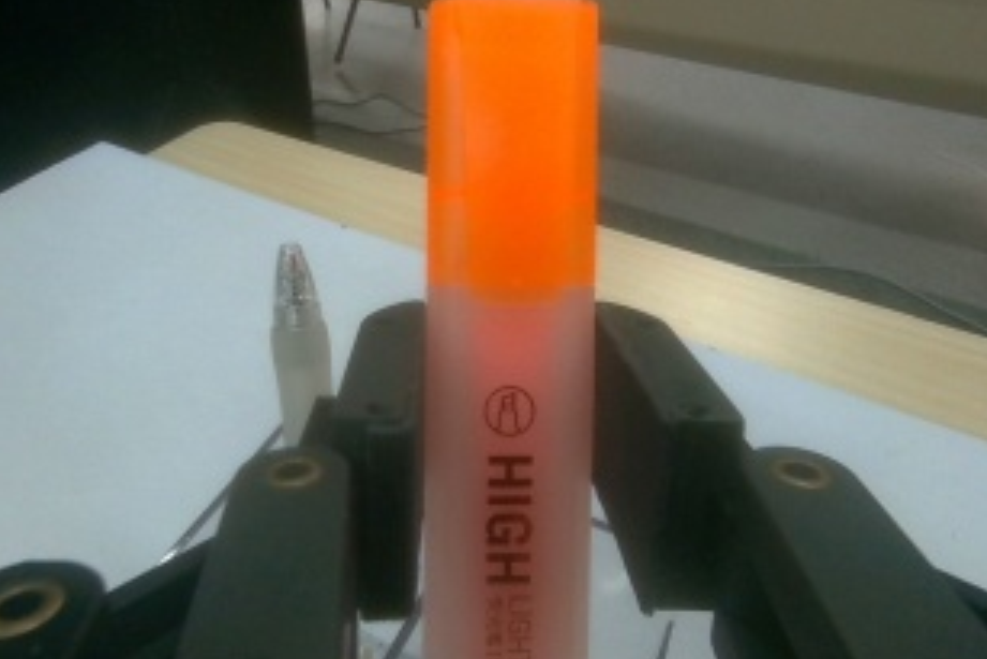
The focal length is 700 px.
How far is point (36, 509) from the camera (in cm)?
25.1
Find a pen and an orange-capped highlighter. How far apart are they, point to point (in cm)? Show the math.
Pen: at (303, 364), depth ~ 14.0 cm
Orange-capped highlighter: at (509, 46), depth ~ 7.7 cm
Gap across the image ~ 5.3 cm
Depth gap = 14.0 - 7.7 = 6.3 cm
Distance = sqrt(gap across the image**2 + depth gap**2) = sqrt(5.3**2 + 6.3**2) = 8.2 cm
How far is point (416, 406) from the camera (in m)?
0.07
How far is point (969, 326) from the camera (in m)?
1.36
